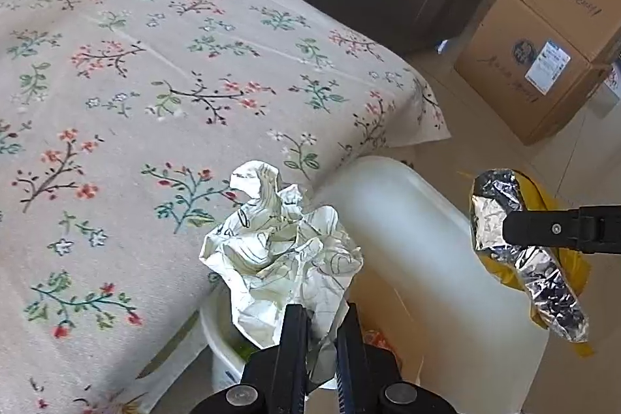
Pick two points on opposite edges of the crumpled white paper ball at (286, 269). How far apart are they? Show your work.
Physical span ≈ 5.5 cm
Edges: (240, 332), (332, 207)
Apparent span = √((332 − 240)² + (332 − 207)²) = 155 px
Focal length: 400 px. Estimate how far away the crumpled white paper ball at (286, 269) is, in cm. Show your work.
Distance from the camera = focal length × physical span ÷ apparent span = 400 × 5.5 ÷ 155 = 14.2 cm
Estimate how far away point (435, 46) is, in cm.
112.4
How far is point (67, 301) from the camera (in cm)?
14.8
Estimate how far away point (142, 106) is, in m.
0.225
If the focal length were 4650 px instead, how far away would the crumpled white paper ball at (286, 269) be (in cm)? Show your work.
Distance from the camera = focal length × physical span ÷ apparent span = 4650 × 5.5 ÷ 155 = 165.0 cm
